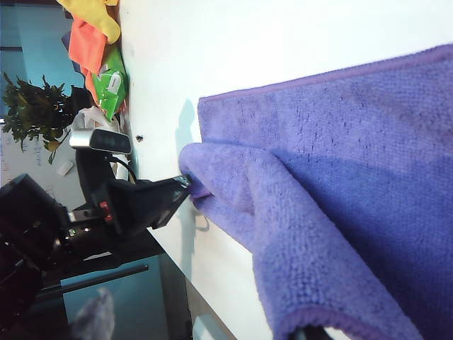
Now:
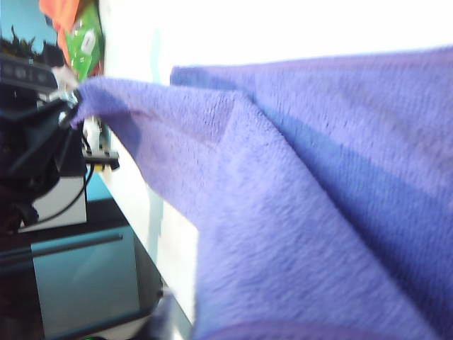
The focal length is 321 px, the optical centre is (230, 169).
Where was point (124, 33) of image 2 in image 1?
[148, 71]
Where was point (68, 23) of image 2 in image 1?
[95, 68]
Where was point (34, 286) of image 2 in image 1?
[66, 324]
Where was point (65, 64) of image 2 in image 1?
[93, 104]
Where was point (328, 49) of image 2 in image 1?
[338, 63]
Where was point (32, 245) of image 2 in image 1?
[62, 281]
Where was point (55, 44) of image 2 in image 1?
[83, 87]
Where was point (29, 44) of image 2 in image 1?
[59, 90]
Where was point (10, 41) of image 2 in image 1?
[42, 88]
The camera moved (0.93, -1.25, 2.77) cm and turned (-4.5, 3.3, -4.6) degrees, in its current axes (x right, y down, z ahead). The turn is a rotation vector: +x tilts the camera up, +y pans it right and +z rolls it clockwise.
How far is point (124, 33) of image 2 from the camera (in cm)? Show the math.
Same point in image 1: (148, 71)
Lens distortion: small
Without the rotation = (148, 71) rotated by (4.5, -3.3, 4.6) degrees = (135, 33)
Shift in x = 135 - 124 = 11 px
Pixels from centre = 135 - 230 = -95 px
Depth = (focal length * move right - pixels from centre * move ahead) / shift = (321 * 0.93 - (-95) * 2.77) / 11 = (298.53 - (-263.15)) / 11 = 561.68 / 11 = 51.1 cm
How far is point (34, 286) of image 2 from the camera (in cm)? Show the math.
Same point in image 1: (66, 324)
Lens distortion: small
Without the rotation = (66, 324) rotated by (4.5, -3.3, 4.6) degrees = (37, 284)
Shift in x = 37 - 34 = 3 px, too small to triangulate
Depth: about 289.1 cm
